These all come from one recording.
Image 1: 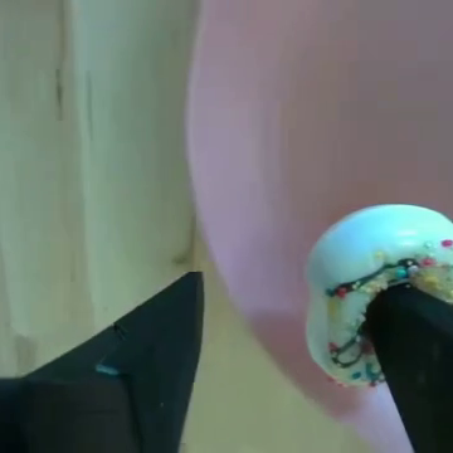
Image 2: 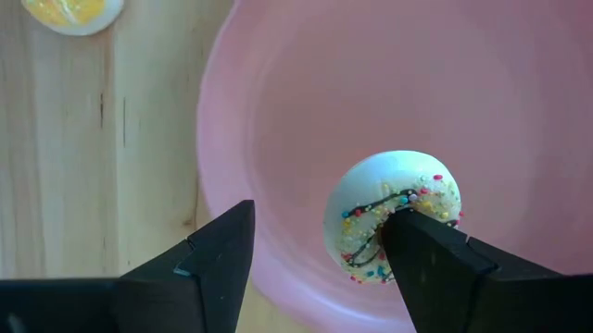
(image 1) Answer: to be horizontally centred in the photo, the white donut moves left.
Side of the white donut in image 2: right.
